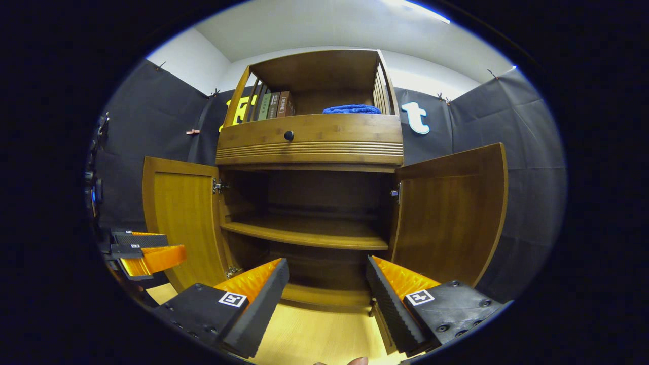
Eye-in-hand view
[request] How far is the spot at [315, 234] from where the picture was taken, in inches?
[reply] 17.6 inches
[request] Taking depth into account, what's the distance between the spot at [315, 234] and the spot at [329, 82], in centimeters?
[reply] 74.4 centimeters
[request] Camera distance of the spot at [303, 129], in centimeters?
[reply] 37.0 centimeters
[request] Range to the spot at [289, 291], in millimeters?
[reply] 468 millimeters
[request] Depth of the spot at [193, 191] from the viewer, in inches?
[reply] 12.3 inches
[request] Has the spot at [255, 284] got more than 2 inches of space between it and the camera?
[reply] yes
